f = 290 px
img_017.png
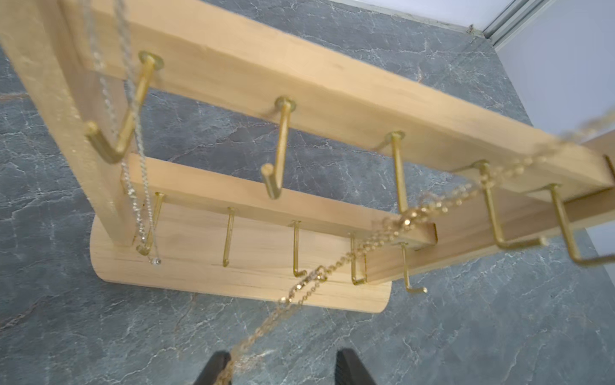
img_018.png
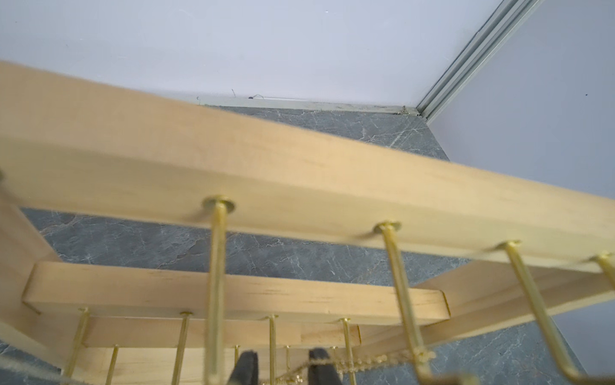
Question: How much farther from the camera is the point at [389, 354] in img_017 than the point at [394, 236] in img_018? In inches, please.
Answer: 8 inches

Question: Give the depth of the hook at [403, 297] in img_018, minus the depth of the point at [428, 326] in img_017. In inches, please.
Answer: -9 inches

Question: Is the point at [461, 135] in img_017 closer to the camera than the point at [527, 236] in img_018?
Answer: nope

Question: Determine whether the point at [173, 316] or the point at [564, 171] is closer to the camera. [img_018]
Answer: the point at [173, 316]

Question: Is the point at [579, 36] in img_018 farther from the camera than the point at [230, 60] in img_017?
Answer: yep

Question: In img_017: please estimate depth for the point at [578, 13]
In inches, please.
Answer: about 21 inches

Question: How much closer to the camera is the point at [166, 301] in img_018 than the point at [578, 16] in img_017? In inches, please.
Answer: 16 inches

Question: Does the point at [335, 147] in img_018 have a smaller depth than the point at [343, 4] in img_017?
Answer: yep

